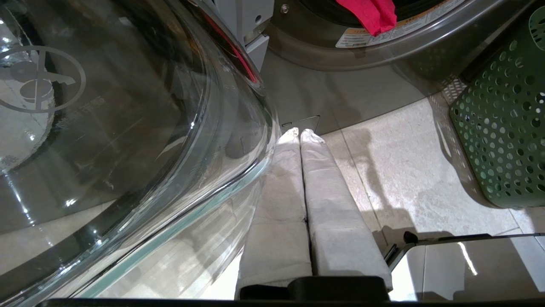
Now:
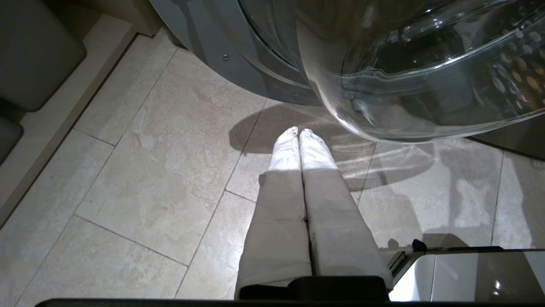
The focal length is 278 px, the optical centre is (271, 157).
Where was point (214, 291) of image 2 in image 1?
out of view
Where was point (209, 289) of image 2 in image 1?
out of view
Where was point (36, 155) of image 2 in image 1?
out of view
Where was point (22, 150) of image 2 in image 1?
out of view
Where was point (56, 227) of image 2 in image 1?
out of view
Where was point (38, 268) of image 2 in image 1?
out of view
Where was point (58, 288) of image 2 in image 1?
out of view
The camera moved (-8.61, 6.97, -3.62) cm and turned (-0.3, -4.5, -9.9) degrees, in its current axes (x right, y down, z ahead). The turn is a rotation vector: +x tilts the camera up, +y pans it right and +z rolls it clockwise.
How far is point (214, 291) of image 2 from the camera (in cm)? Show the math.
Match in image 1: out of view, so can't triangulate
Depth by eye ≈ 69.0 cm
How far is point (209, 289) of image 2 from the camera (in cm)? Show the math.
Match in image 1: out of view, so can't triangulate
Depth by eye ≈ 69.2 cm
